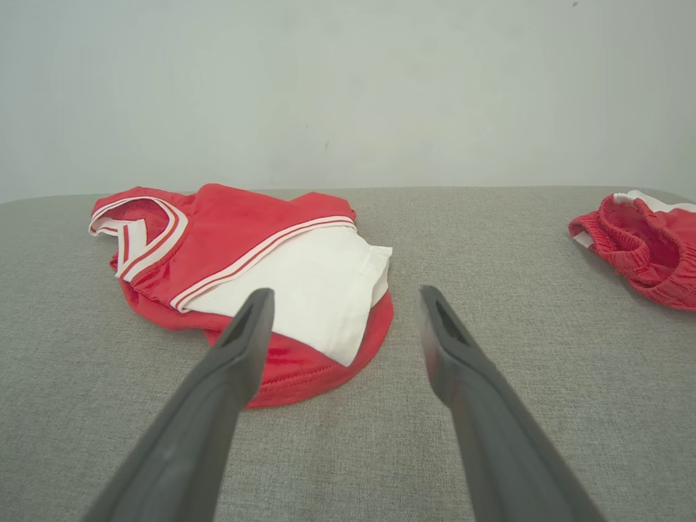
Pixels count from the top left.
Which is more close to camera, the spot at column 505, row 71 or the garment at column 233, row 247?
garment at column 233, row 247

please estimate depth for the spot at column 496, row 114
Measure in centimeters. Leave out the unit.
58.3

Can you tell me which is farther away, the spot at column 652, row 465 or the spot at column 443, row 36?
spot at column 443, row 36

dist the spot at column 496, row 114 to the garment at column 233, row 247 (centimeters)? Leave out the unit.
51.3

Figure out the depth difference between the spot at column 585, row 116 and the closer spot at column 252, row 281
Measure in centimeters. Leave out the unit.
31.7

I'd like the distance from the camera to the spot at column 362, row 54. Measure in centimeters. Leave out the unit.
55.8

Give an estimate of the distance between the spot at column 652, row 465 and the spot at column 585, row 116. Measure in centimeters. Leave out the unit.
57.6

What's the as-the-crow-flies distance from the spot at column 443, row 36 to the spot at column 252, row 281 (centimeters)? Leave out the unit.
50.2

